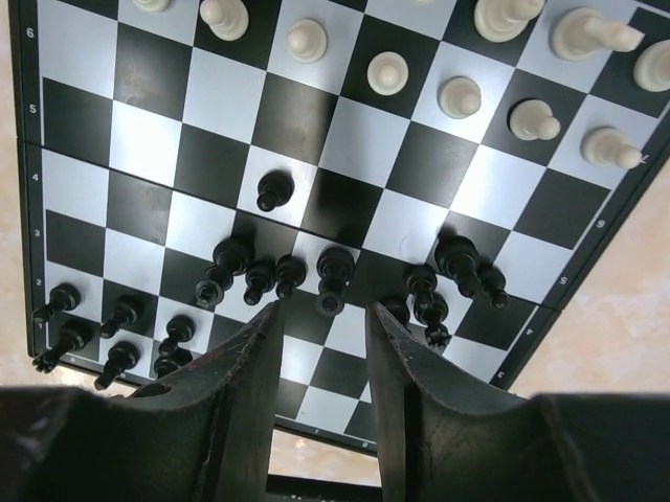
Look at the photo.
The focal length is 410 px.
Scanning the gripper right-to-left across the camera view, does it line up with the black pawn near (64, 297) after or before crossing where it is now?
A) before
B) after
B
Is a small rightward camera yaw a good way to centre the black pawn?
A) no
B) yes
A
